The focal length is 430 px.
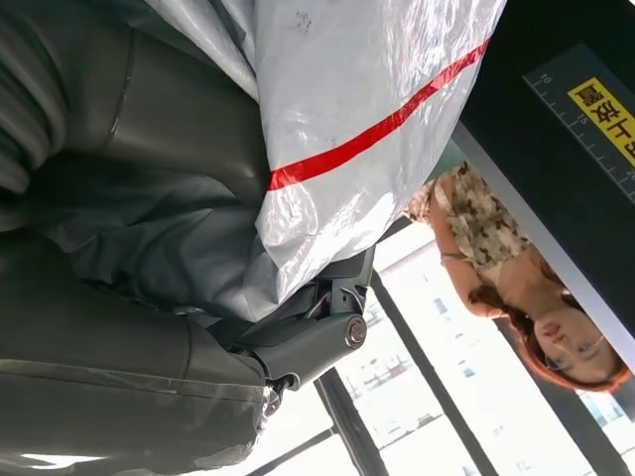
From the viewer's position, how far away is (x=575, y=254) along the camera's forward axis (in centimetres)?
24.8

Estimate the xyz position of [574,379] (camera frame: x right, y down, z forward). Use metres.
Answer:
(0.555, 0.305, 0.900)

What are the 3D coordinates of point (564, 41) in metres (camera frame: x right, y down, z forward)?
(0.169, -0.135, 0.289)

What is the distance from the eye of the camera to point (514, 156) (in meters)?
0.274

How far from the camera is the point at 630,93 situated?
0.879 feet

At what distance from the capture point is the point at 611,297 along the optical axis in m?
0.237

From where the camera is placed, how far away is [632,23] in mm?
281

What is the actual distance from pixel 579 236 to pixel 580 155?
5.4cm

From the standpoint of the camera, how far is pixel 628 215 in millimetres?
247

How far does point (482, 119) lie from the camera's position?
287 mm

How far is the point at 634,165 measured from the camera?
10.03 inches

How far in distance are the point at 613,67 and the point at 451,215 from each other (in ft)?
2.673

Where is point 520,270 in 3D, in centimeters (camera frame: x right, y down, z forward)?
(48.9, 7.8, 101.9)

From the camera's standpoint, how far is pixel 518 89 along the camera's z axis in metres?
0.287
